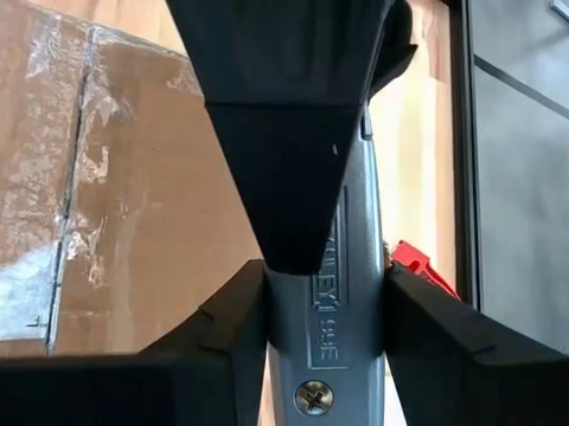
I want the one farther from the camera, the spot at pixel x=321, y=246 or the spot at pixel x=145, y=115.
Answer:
the spot at pixel x=145, y=115
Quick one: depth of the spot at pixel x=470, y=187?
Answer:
18 inches
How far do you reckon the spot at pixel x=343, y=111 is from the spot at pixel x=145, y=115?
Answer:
7 inches
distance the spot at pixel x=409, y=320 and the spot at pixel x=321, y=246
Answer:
1 inch
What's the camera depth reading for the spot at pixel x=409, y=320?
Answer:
3 inches
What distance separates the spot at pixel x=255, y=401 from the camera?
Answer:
3 inches
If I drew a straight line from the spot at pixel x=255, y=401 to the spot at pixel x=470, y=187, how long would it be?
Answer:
18 inches
